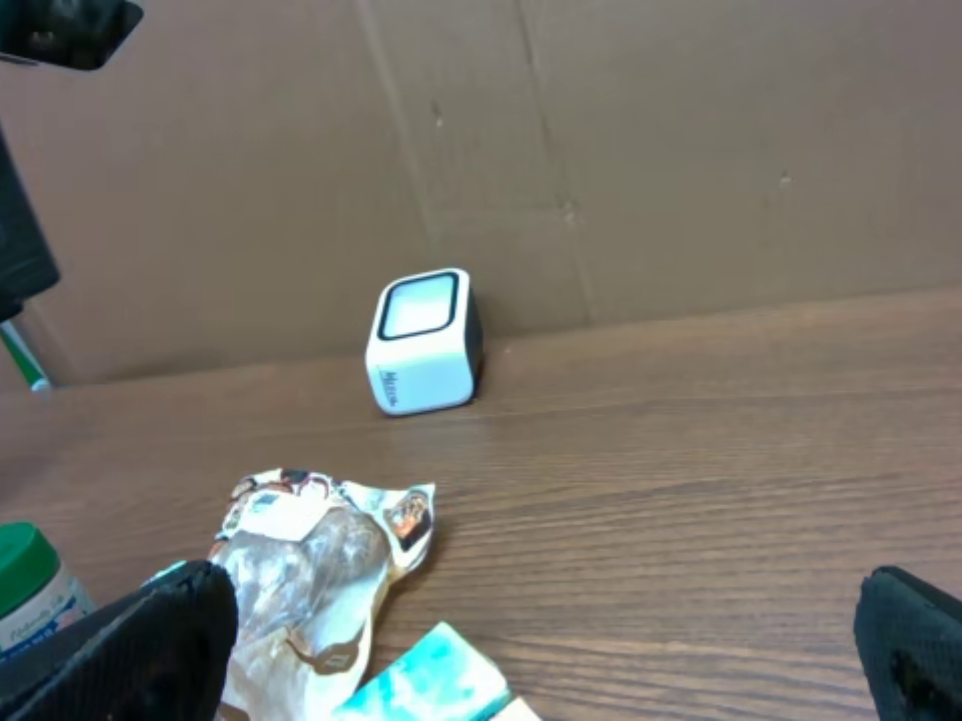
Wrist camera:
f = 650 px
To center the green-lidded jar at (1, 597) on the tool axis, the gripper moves 0.282 meters left and 0.177 meters down.
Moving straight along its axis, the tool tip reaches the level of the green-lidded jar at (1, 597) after 0.175 meters.
